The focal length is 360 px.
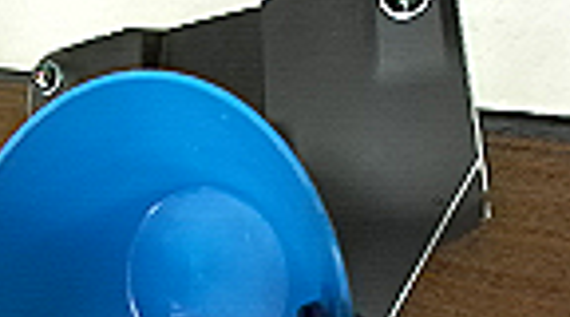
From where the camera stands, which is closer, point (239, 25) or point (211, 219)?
point (211, 219)

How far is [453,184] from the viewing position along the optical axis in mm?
374

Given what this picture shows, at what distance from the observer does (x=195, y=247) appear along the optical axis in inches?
7.20

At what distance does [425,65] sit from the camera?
400mm

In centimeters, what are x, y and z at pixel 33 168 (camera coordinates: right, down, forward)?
(-10.6, 0.4, 14.8)

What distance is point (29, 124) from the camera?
0.138 metres

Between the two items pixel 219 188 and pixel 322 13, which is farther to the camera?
pixel 322 13

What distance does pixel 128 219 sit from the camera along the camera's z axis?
187 millimetres

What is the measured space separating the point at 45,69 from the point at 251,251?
0.567 metres

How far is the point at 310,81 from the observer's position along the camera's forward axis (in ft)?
1.423

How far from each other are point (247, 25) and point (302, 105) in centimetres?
17.5

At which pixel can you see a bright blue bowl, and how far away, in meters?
[152,223], 0.191 meters

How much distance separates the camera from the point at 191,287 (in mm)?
180

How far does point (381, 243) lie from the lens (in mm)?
380

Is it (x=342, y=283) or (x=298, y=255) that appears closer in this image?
(x=342, y=283)

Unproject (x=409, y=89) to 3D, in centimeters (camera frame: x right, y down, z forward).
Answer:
(13.7, -7.7, 40.2)

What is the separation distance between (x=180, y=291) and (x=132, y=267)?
3.2 cm

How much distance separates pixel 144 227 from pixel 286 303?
87mm
